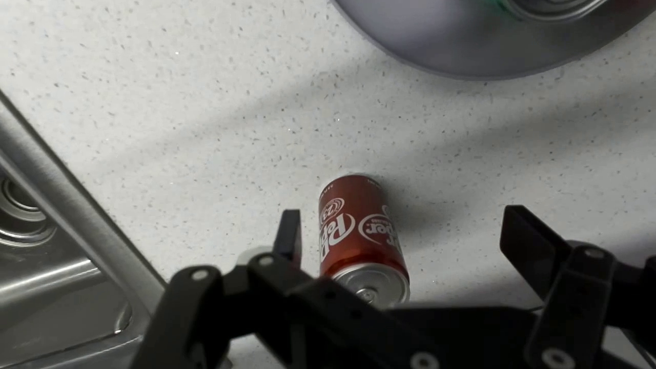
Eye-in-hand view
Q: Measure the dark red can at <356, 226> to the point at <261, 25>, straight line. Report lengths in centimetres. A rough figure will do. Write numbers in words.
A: fourteen centimetres
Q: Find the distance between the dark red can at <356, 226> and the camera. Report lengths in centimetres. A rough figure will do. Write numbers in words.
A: twenty-four centimetres
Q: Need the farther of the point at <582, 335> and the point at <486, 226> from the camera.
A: the point at <486, 226>
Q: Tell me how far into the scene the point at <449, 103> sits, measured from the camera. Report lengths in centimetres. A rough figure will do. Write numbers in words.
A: twenty-eight centimetres
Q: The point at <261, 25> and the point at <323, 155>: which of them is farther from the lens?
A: the point at <323, 155>
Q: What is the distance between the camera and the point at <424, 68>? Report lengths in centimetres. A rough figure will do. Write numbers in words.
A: twenty-five centimetres
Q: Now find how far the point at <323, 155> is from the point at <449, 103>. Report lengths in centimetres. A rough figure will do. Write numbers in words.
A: ten centimetres
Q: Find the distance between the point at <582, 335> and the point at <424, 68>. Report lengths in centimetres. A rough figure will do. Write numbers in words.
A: twenty centimetres
